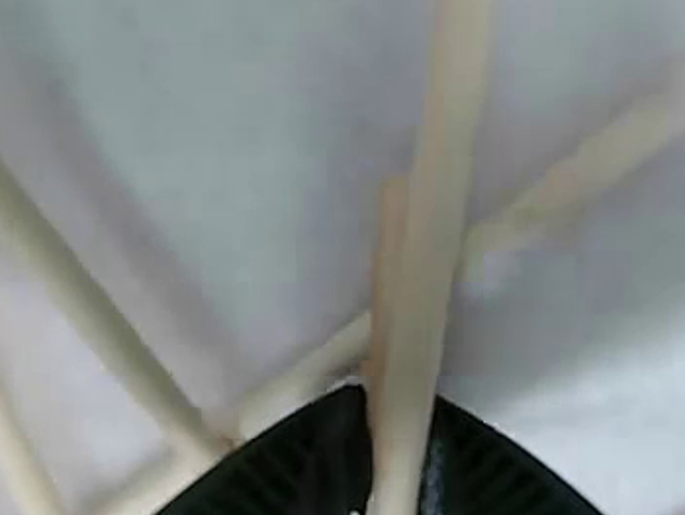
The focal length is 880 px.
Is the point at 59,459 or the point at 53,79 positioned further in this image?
the point at 59,459

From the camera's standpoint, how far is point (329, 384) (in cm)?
12.6

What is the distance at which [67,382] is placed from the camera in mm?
131

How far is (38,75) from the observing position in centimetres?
11.2

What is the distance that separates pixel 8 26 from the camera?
11.0 cm

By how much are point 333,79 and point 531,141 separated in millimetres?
25

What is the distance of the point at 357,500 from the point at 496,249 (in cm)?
4.0

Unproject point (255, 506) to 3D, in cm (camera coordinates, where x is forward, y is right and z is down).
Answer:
(10.5, -1.0, 3.0)

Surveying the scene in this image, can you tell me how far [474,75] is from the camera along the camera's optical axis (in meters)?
0.104

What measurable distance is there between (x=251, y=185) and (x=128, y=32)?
2.2 centimetres

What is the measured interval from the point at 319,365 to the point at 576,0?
5.9cm

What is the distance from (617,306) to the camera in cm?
11.5

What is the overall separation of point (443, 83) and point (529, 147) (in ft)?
0.043

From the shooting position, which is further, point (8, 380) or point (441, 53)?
point (8, 380)

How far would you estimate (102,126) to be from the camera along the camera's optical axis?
114mm

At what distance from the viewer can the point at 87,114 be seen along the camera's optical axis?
113 mm

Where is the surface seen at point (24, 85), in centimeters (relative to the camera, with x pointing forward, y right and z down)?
(11.3, -3.8, -2.0)

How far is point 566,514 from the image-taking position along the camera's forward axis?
100 mm

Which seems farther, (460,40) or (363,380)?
(363,380)

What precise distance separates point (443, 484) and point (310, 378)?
24mm

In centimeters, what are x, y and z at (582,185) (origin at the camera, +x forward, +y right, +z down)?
(10.8, 3.0, -0.9)
